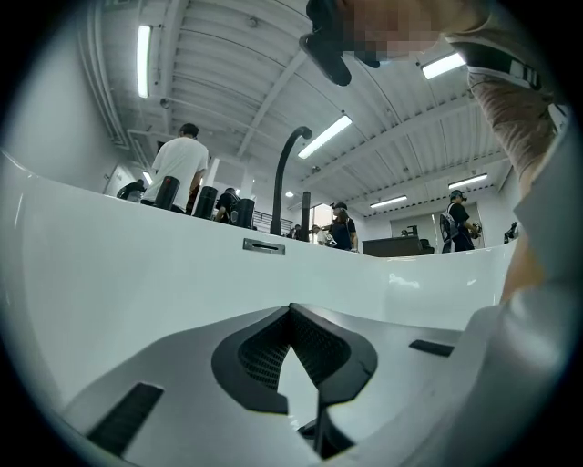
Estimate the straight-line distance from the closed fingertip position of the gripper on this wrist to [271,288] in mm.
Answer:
224

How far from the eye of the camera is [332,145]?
2.451 metres

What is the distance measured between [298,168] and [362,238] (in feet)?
13.272

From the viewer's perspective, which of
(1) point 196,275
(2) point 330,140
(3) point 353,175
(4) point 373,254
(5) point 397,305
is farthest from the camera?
(3) point 353,175

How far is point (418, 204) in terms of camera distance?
13.068 feet

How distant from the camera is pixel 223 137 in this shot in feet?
7.694

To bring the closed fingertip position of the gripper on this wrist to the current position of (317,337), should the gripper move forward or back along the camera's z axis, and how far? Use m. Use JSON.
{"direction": "back", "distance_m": 0.035}

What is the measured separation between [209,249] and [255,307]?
0.161 metres

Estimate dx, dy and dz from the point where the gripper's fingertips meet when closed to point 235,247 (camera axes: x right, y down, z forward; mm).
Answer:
(-130, -24, 174)

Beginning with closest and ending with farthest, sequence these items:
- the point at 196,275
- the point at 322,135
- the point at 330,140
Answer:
the point at 196,275
the point at 322,135
the point at 330,140

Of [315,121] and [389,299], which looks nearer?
[389,299]

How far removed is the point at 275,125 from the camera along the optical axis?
6.925 ft

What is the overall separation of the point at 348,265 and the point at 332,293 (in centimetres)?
13.0

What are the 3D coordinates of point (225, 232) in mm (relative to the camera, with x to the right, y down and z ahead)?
(-142, -5, 277)

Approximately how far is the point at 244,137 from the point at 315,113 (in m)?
1.471

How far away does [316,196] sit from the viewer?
4.130 m

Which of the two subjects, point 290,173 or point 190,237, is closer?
point 190,237

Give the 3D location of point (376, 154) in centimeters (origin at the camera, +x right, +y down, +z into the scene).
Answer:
(182.4, -171.8, 244.8)

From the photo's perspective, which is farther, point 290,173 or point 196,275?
point 290,173

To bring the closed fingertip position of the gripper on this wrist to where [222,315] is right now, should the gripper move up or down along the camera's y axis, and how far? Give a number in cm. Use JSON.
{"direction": "down", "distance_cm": 11.2}

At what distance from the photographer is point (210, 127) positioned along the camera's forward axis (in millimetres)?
2064

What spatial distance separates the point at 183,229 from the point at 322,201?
434.6cm

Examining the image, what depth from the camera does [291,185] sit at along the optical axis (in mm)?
3606

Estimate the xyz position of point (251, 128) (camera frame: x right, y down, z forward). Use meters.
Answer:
(-0.684, -1.815, 1.962)

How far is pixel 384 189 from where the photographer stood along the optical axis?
3.573 m

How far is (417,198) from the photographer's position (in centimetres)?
367.4

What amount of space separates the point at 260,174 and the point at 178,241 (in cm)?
329.3
